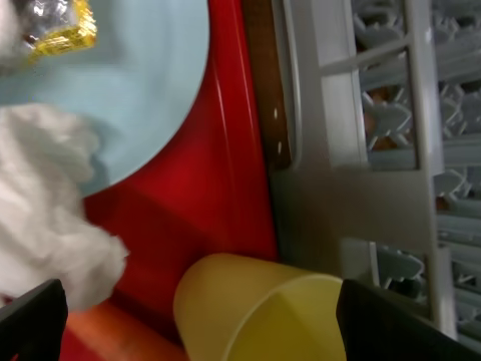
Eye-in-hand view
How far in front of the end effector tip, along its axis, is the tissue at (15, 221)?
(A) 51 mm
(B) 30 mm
B
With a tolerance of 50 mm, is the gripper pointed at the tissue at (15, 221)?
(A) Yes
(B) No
B
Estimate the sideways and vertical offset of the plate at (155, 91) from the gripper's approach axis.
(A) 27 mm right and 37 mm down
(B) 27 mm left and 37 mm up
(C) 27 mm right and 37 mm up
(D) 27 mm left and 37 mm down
B
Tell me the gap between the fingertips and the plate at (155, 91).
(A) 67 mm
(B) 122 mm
B
